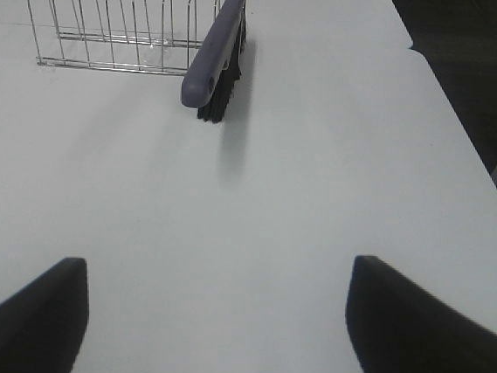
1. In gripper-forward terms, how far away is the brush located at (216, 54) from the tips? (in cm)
35.7 cm
